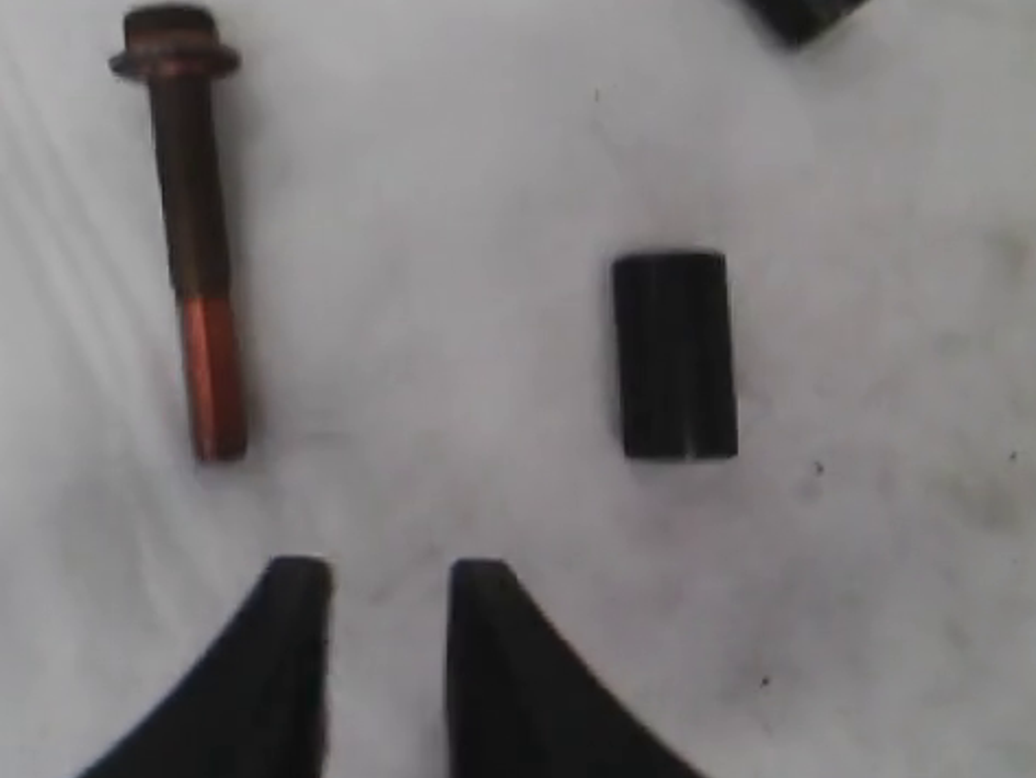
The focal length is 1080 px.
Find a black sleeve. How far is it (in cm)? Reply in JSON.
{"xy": [677, 358], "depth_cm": 16.9}
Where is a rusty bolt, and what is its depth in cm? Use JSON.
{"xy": [196, 231], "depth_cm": 16.9}
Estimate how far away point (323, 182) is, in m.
0.180
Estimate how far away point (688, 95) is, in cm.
18.6
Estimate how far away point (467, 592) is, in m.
0.106
